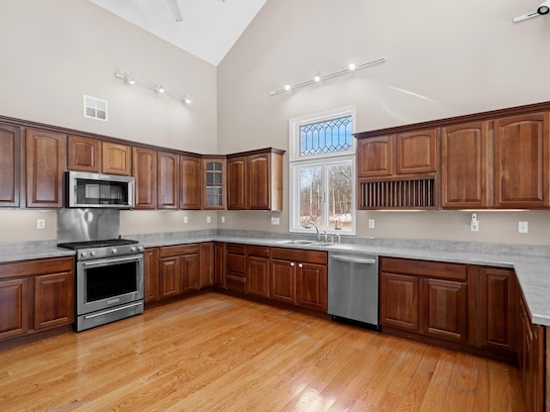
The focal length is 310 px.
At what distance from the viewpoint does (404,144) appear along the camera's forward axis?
11.6 ft

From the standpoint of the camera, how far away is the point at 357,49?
428cm

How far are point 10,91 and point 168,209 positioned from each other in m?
2.32

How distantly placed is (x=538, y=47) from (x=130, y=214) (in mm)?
5311

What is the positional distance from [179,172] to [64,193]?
65.4 inches

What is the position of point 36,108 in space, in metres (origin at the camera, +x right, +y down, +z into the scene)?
(-2.87, -1.17, 3.80)

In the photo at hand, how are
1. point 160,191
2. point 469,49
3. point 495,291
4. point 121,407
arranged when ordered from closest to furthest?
point 121,407, point 495,291, point 469,49, point 160,191

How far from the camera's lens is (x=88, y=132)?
403 centimetres

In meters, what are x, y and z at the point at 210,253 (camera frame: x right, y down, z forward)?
(-1.05, 0.77, 5.10)

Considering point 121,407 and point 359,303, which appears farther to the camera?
point 359,303

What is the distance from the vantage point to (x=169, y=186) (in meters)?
4.88

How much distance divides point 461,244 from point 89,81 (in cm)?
511

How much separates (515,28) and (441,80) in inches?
30.8

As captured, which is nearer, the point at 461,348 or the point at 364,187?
the point at 461,348

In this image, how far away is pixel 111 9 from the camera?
14.6 ft

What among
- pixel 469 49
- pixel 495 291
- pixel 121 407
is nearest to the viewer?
pixel 121 407

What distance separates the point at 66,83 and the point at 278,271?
3698 millimetres

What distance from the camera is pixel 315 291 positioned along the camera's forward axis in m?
3.96

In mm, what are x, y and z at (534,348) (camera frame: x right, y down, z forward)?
(1363, 746, 1613)

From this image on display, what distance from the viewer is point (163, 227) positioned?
202 inches

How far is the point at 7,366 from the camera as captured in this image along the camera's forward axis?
9.06 ft

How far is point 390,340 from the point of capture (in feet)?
10.8

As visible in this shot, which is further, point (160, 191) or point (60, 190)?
point (160, 191)
